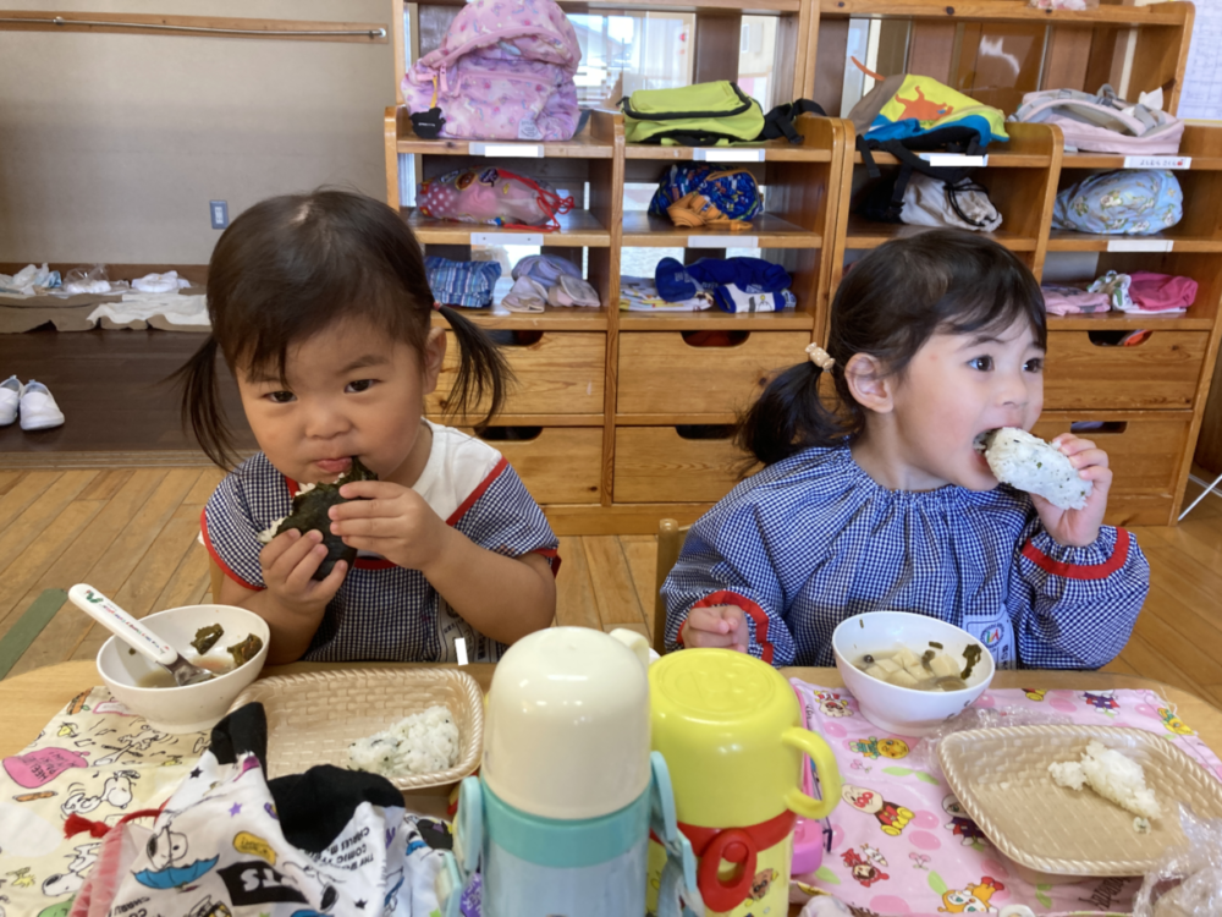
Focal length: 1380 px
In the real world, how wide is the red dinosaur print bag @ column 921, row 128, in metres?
Maybe 0.245 m.
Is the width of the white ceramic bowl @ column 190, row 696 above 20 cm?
no
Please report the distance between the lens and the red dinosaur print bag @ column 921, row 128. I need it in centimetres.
Roughly 228.9 cm from the viewpoint.
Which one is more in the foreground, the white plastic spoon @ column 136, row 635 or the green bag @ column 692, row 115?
The white plastic spoon, by the look of it.
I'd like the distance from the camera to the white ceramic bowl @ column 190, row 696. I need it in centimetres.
I'd estimate 91.2 cm.
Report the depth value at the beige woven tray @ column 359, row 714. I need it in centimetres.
Looks like 96.4 cm.
